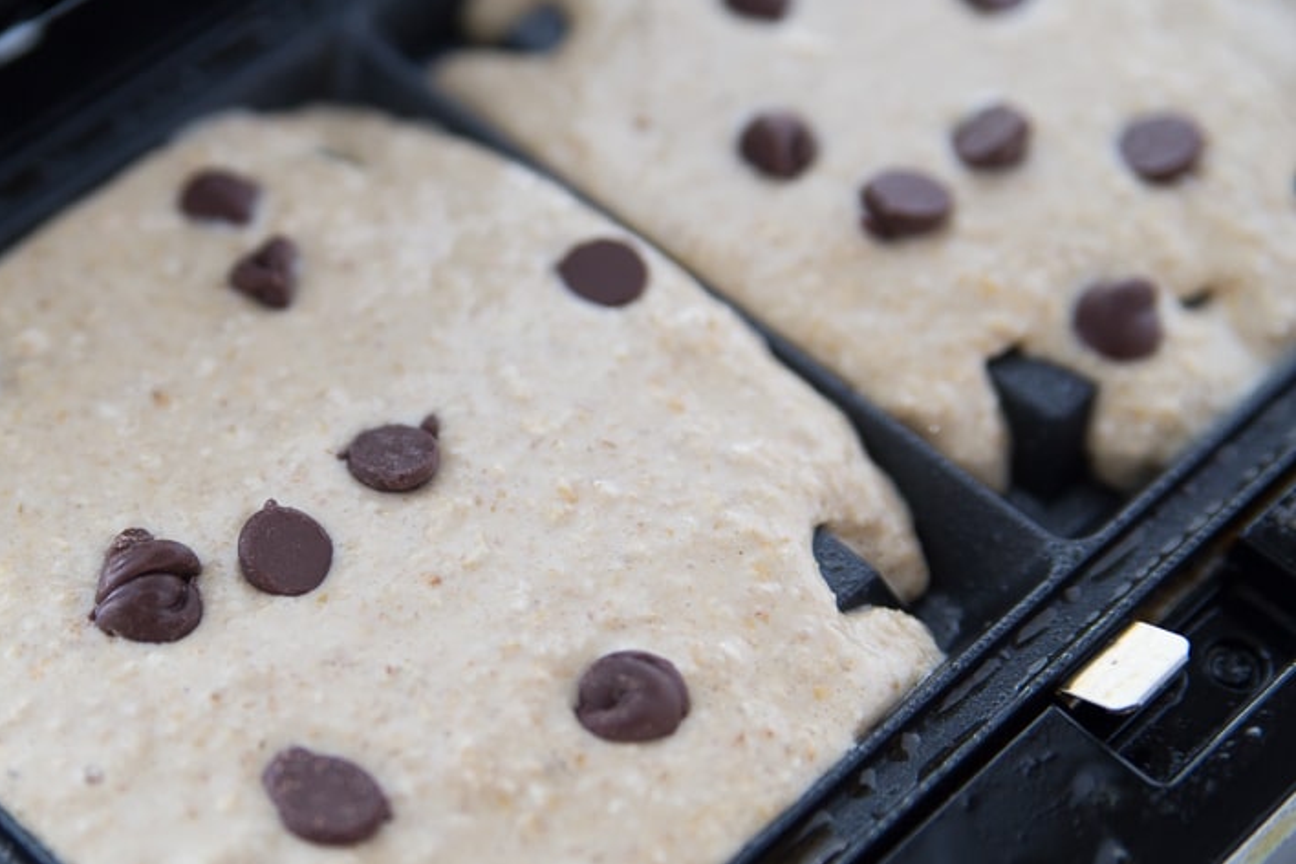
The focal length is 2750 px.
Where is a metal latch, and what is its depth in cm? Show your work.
Position in the image: (1130, 669)
Endpoints: (1073, 700), (1187, 637)
Span in pixels = sqrt((1187 - 1073)**2 + (700 - 637)**2) = 130 px
True span ~ 1.2 cm
Depth = focal length * true span / span in pixels = 2750 * 1.2 / 130 = 25.4 cm
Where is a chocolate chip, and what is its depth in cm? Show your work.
Position in the image: (324, 797)
Endpoints: (262, 771), (381, 822)
Span in pixels = sqrt((381 - 262)**2 + (822 - 771)**2) = 129 px
True span ~ 1.1 cm
Depth = focal length * true span / span in pixels = 2750 * 1.1 / 129 = 23.4 cm
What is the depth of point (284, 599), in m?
0.25
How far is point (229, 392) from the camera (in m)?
0.27
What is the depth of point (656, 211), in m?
0.29
